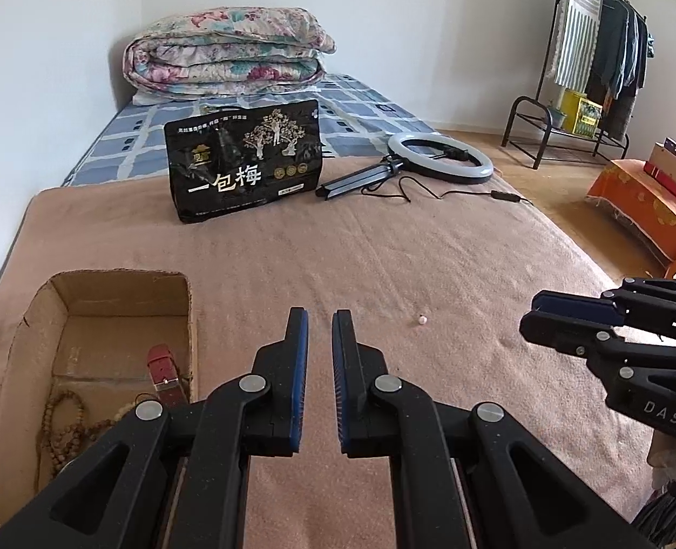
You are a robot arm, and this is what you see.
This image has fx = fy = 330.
the spot at pixel (368, 493) camera depth ... 23 centimetres
the spot at pixel (288, 303) depth (from camera) ... 36 centimetres
depth at the spot at pixel (114, 320) ... 29 centimetres
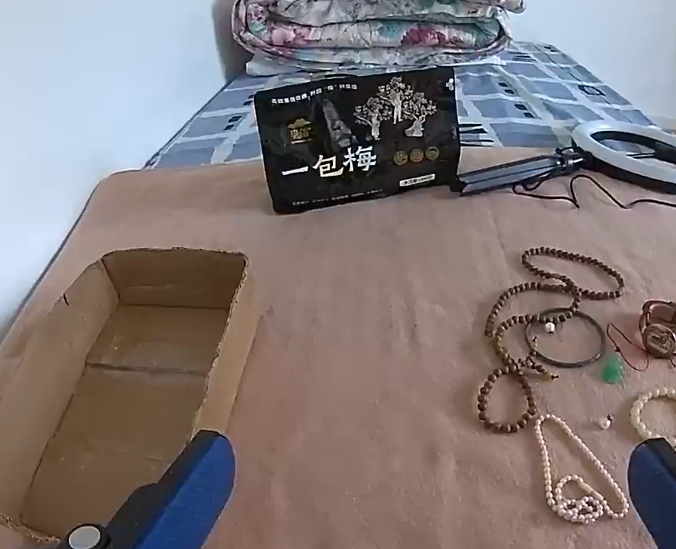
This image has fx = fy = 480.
the spot at pixel (482, 50) camera depth ... 113 centimetres
the spot at pixel (121, 140) depth (from camera) ... 74 centimetres
depth at the spot at pixel (657, 135) ... 68 centimetres
